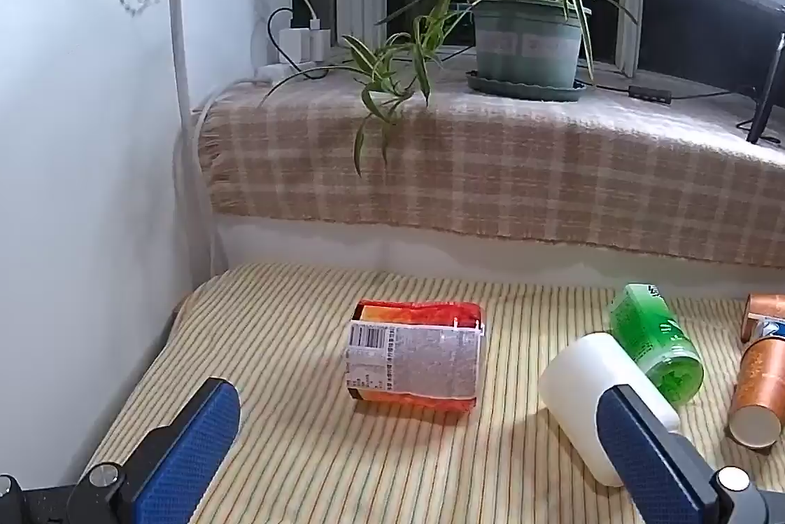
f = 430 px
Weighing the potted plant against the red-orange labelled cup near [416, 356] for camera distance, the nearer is the red-orange labelled cup.
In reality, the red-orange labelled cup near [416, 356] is 3.8in wide.
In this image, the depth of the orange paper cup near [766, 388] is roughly 9.9in.
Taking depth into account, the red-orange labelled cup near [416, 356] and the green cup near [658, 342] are 7.6in apart.
